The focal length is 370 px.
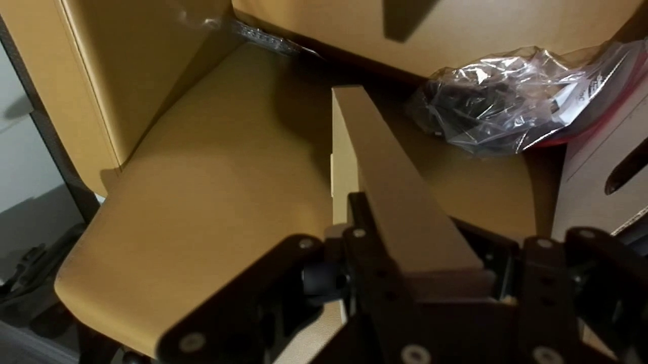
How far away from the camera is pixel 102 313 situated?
1.411ft

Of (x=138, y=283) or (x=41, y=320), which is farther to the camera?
(x=41, y=320)

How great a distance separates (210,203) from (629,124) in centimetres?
46.4

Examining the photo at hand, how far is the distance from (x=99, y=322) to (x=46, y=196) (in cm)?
202.3

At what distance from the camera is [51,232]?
2.128 m

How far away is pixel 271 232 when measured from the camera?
0.455 metres

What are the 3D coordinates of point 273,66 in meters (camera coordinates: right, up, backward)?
(-0.083, 0.185, -0.585)

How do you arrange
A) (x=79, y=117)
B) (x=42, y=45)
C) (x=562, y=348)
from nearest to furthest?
(x=562, y=348) → (x=42, y=45) → (x=79, y=117)

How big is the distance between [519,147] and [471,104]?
0.087 meters

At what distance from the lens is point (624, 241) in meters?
0.315

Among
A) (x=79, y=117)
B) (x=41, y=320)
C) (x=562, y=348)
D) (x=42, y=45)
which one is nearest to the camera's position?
(x=562, y=348)

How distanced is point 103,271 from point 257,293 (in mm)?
425

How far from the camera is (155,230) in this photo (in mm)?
452

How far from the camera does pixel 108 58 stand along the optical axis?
0.403 metres

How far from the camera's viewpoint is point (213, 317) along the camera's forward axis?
0.088m

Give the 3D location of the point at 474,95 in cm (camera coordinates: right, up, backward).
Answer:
(19.6, 11.6, -48.9)

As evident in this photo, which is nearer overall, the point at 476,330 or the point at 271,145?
the point at 476,330

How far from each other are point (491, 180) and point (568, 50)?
0.176 metres

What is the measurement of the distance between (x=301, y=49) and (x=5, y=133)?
1.842m

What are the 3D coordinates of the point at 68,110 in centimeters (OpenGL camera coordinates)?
(-31.3, 8.8, -45.3)

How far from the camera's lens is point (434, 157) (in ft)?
1.682

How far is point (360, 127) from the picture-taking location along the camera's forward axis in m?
0.209
